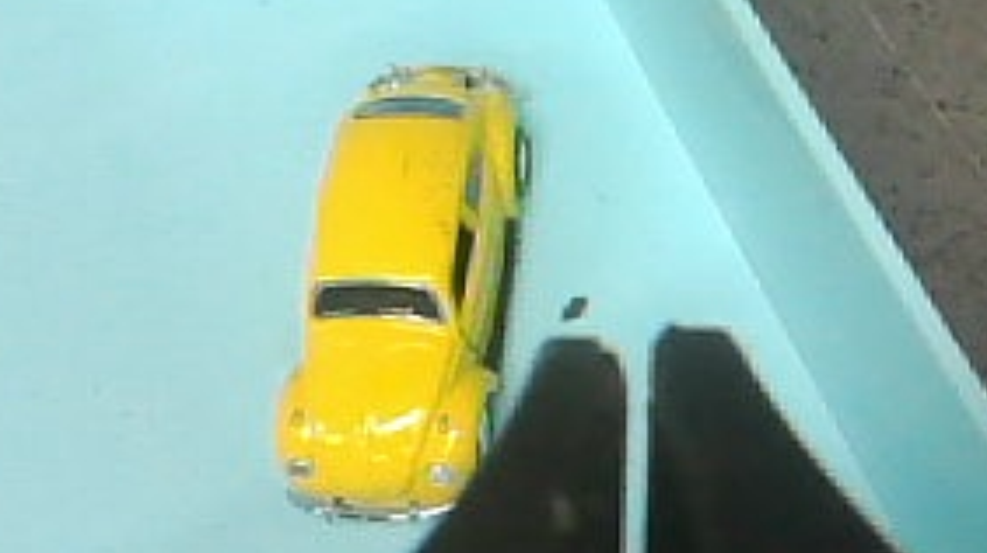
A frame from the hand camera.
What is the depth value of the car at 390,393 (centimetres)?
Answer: 37.0 centimetres
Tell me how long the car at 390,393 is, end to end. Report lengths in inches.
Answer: 4.1 inches
